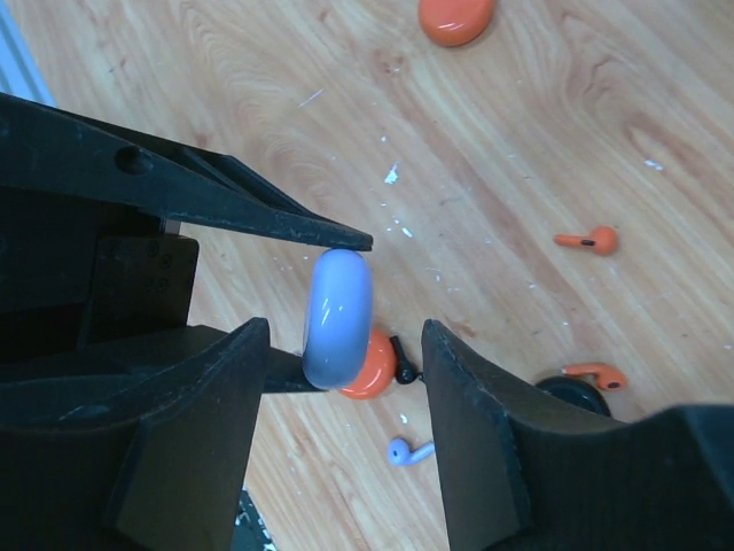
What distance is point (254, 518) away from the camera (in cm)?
33.1

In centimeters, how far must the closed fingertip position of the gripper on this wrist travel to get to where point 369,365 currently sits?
14.6

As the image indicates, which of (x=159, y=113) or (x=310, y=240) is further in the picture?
(x=159, y=113)

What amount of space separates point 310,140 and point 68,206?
224 millimetres

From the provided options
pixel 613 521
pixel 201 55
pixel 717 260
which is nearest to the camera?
pixel 613 521

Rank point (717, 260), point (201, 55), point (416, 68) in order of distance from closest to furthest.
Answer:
point (717, 260) < point (416, 68) < point (201, 55)

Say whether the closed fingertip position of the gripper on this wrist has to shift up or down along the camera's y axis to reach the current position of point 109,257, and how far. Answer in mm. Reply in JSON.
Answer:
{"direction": "up", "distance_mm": 25}

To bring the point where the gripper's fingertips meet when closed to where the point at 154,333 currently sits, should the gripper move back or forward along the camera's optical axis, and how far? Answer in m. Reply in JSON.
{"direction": "forward", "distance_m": 0.030}

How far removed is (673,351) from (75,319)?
0.960ft

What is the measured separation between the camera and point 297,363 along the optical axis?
0.175 metres

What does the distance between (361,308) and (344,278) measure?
0.011 meters

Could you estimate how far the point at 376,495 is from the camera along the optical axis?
30.1cm

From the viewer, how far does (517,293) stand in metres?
0.280

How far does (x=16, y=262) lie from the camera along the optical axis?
0.421 feet

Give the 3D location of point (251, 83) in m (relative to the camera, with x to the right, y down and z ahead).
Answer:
(-0.092, -0.155, 0.364)

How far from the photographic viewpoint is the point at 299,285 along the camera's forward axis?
0.333 m

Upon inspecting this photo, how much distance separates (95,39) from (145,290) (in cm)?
39.4

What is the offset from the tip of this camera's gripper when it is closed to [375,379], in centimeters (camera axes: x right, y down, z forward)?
(1.4, 4.9, 13.7)

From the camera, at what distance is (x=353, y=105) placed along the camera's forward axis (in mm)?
330

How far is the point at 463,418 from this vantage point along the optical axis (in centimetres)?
9.1

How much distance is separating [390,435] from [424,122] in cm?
21.6

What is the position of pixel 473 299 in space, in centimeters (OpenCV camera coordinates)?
(7.1, 1.7, 28.9)

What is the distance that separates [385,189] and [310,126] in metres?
0.082

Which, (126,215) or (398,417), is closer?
(126,215)

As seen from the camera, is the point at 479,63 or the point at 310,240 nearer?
the point at 310,240

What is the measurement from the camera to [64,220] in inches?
5.44

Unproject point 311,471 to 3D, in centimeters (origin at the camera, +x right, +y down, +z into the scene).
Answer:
(-3.7, 14.2, 31.8)
